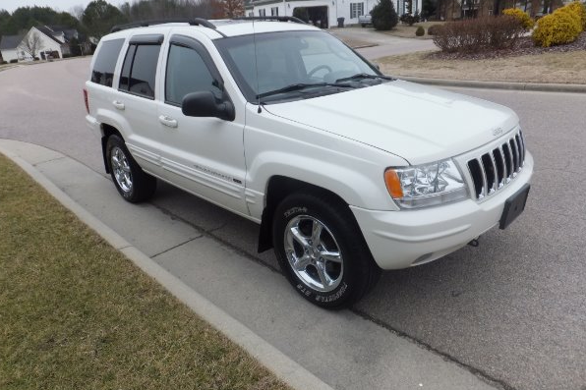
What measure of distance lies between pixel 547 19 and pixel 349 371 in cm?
1536

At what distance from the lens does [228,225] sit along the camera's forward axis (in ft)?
15.9

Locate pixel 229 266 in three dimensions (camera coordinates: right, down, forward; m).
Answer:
(-0.55, 0.62, 4.05)

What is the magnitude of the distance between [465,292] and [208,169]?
222cm

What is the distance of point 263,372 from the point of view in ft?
8.74

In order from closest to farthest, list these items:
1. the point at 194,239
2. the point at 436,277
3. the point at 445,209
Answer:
1. the point at 445,209
2. the point at 436,277
3. the point at 194,239

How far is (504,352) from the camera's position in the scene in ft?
9.28

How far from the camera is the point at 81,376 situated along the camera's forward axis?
8.94 ft

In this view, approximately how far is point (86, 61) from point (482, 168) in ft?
140

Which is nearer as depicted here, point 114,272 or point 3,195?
point 114,272

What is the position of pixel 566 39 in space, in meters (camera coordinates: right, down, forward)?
(8.36, -4.74, 14.41)

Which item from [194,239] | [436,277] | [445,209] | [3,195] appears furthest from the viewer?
[3,195]

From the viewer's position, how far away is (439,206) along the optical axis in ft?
9.06

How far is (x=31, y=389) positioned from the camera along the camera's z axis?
2645mm

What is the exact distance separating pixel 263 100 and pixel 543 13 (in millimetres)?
52702

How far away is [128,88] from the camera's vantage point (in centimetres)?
490

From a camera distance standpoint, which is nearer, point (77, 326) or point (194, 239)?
point (77, 326)

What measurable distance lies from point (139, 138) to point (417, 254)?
3254 millimetres

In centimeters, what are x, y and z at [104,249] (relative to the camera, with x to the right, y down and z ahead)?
(-169, 48, 421)

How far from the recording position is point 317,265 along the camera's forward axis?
3345mm

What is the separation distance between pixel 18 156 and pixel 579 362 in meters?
8.19

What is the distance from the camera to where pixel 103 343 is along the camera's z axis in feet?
9.81

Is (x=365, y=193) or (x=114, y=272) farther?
(x=114, y=272)
